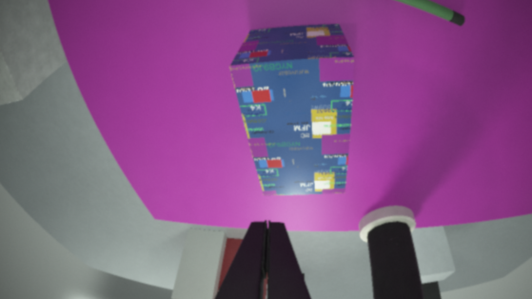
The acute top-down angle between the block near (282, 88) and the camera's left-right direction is 81 degrees.
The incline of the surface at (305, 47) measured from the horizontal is 90 degrees.
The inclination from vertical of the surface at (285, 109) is 90 degrees.
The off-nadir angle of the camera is 44 degrees.
